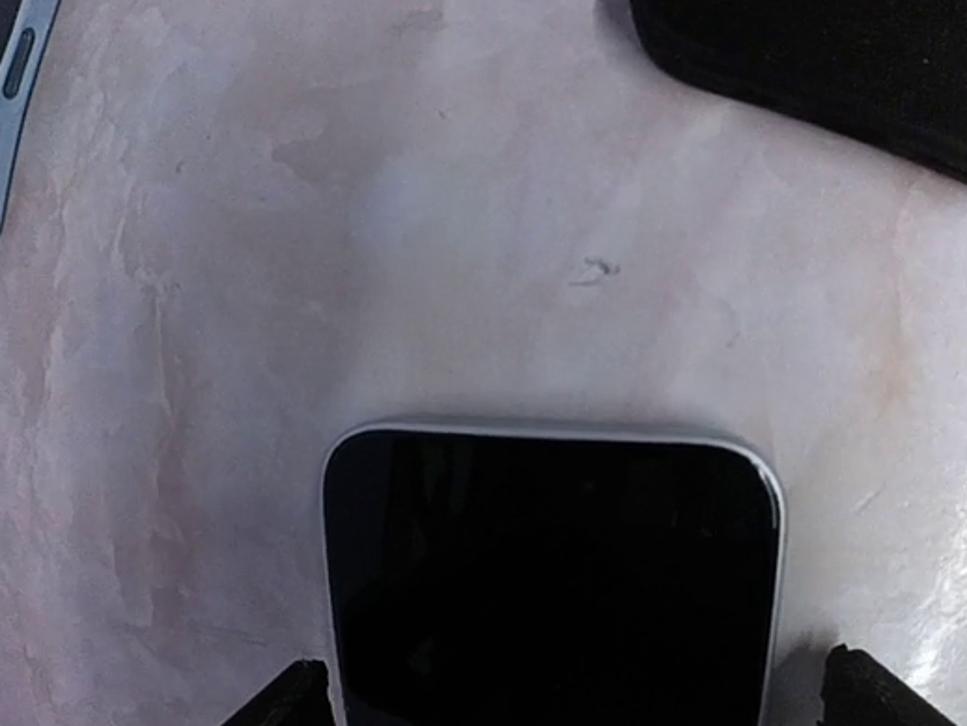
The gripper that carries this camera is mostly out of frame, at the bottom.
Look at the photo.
In the gripper's forward direction, the gap from the tips to the black phone case at (938, 43) measures 1.4 inches.
The planar move that aligns the end effector with the black phone case at (938, 43) is 2.3 inches right and 3.8 inches up.
